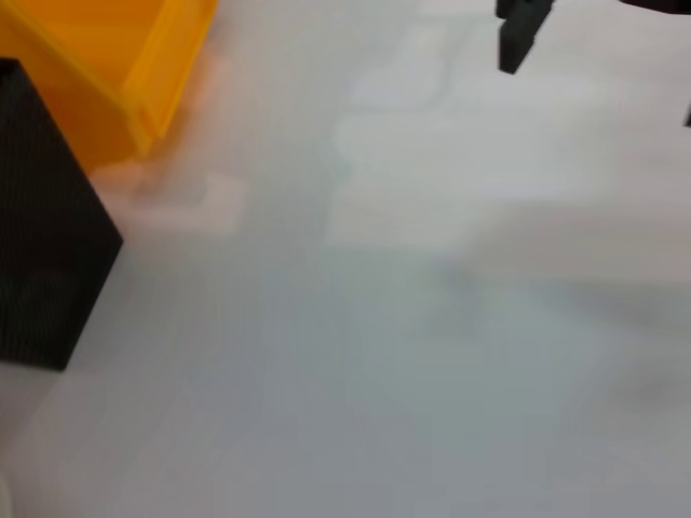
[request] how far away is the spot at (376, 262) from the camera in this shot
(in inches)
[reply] About 12 in.
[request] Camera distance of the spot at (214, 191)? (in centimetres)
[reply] About 34 cm.
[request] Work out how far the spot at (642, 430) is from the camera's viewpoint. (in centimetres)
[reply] About 26 cm.
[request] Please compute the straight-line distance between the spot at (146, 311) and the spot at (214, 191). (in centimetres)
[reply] About 7 cm.
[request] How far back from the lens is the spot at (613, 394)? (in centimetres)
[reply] About 27 cm.
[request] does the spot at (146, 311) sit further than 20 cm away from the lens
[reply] Yes.
